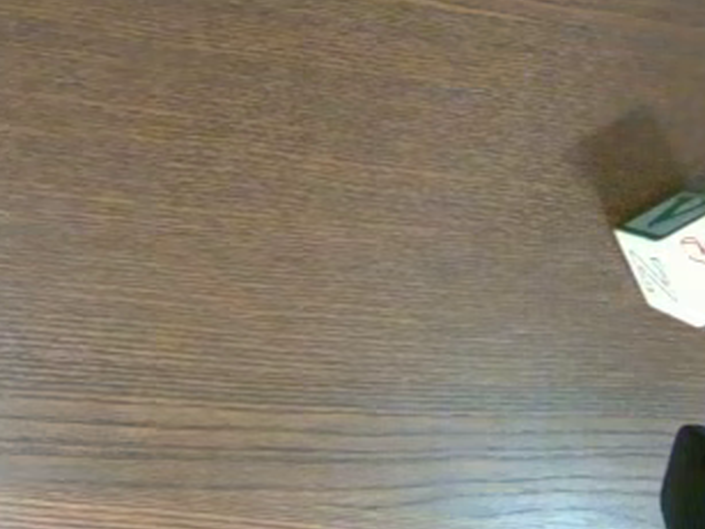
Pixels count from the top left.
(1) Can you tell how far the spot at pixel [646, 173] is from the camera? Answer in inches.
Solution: 9.9 inches
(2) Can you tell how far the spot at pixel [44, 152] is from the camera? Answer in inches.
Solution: 8.9 inches
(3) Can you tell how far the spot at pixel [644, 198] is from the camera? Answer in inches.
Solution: 10.0 inches
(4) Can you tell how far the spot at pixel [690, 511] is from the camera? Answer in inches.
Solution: 3.8 inches
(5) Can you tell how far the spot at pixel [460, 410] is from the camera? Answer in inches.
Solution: 10.2 inches
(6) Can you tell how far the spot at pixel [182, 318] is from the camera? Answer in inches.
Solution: 9.5 inches
